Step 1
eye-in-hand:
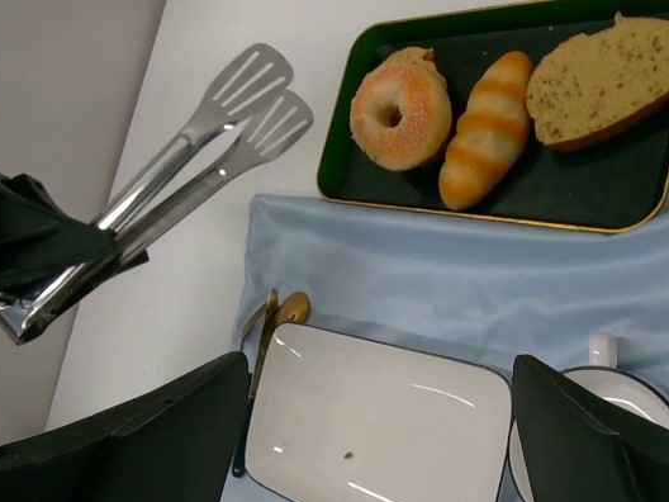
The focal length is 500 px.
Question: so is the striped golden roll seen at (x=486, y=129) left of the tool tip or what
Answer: no

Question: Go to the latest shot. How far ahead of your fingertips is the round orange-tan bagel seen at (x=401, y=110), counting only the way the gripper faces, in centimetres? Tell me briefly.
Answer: About 29.0 cm.

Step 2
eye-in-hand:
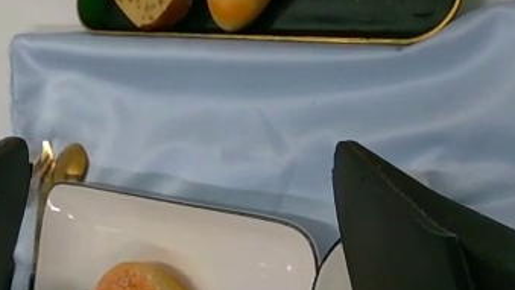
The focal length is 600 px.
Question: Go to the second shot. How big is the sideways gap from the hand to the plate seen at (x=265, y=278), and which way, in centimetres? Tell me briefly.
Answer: For the plate seen at (x=265, y=278): 4.4 cm to the right.

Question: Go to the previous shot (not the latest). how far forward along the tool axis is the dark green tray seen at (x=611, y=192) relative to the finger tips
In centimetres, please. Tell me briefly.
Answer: 21.0 cm more.

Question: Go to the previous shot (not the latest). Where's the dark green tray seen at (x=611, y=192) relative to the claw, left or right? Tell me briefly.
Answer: I'd say right.

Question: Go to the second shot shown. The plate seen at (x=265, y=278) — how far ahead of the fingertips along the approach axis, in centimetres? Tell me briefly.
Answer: About 5.9 cm along the axis.

